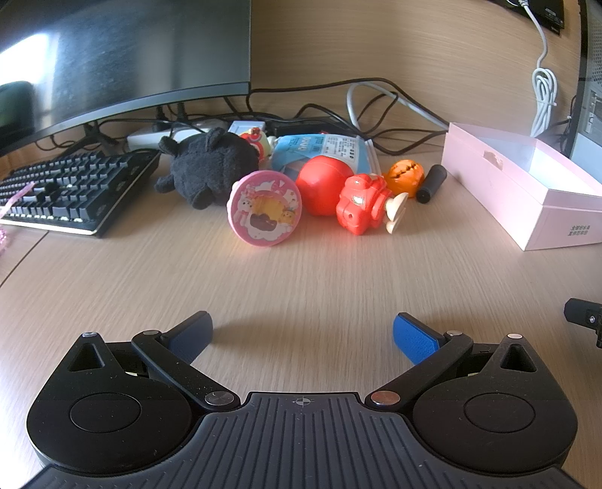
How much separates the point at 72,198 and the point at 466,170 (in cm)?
45.6

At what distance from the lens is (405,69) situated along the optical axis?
1.198 feet

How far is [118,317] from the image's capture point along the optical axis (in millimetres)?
158

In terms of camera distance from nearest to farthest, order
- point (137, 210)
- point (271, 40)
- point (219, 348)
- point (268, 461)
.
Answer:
point (268, 461) → point (219, 348) → point (137, 210) → point (271, 40)

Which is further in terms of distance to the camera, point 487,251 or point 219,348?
point 487,251

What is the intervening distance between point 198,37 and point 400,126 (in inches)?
13.57

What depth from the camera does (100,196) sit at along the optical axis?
224 mm

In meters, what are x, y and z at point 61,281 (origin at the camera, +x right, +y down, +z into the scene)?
(-0.210, 0.028, 0.180)

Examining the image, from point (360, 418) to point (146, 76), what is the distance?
42.4 cm

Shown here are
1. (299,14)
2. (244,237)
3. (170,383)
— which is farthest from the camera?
(299,14)

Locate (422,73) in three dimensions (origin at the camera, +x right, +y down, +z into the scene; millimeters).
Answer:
(196, -283, 364)

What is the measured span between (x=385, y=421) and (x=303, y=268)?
14.9 centimetres

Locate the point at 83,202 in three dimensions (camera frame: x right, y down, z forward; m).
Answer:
(-0.217, -0.046, 0.218)

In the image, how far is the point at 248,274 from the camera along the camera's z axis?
0.19 m

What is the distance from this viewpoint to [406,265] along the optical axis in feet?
0.66

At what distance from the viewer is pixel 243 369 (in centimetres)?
13.8

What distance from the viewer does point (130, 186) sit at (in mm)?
255

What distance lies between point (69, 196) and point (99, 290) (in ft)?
0.47

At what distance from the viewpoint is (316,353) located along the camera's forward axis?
5.77 inches

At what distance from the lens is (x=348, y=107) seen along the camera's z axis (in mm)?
349

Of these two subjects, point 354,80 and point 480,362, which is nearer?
point 480,362

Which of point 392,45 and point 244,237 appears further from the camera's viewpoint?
point 392,45

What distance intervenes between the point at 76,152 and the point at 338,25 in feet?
1.80
